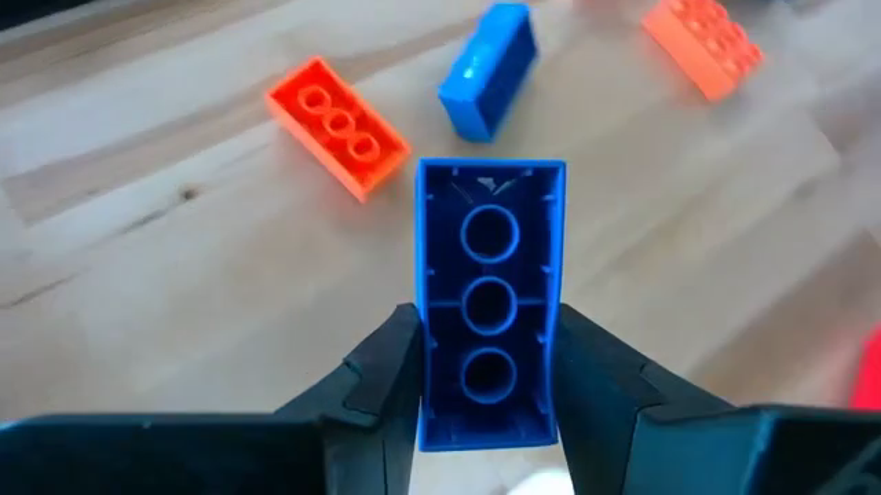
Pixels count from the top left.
Sweeping the blue block at pixel [490, 201] closer to the orange block at pixel [320, 109]: fingers go on which side of the blue block at pixel [490, 201], right or left, in the camera view?
Right
In 'the blue block at pixel [490, 201] is ___ the camera than the orange block at pixel [320, 109]', which phrase, farther from or closer to, would make the sentence wrong?
Farther from
If a flash went off at the camera, which object would its light reach last, the orange block at pixel [320, 109] or the blue block at pixel [490, 201]?
The orange block
Is this statement false or true: the blue block at pixel [490, 201] is not to the left of the orange block at pixel [320, 109]?
True
